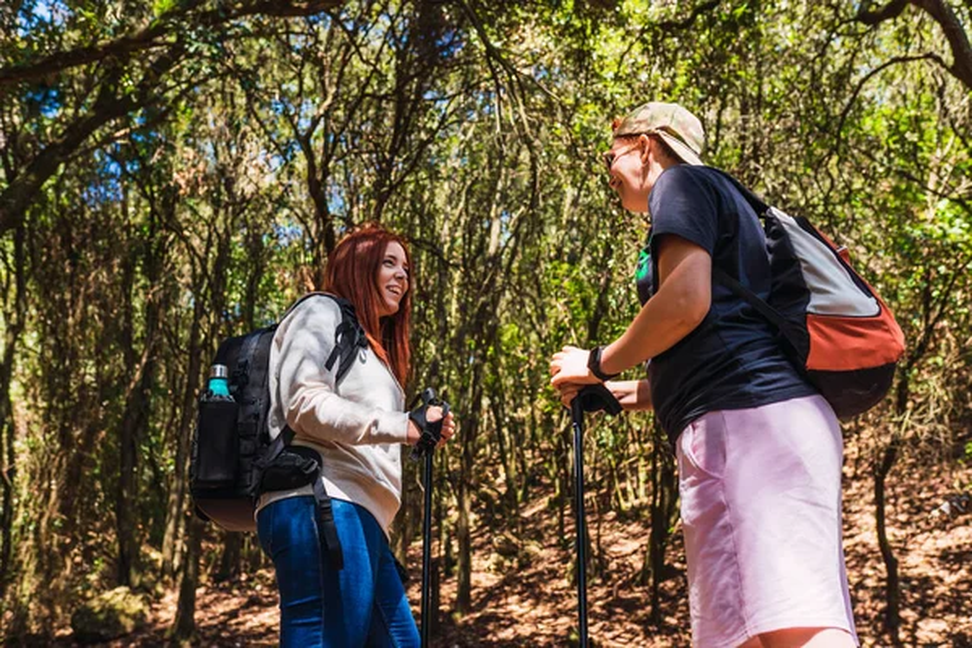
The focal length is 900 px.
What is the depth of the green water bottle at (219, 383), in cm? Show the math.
Edge pixels: (215, 364), (220, 398)
Real size ≈ 9.6 cm
Size in pixels = √((220 − 215)² + (398 − 364)²) = 34 px
Depth = focal length × real size ÷ size in pixels = 900 × 9.6 ÷ 34 = 254.1 cm
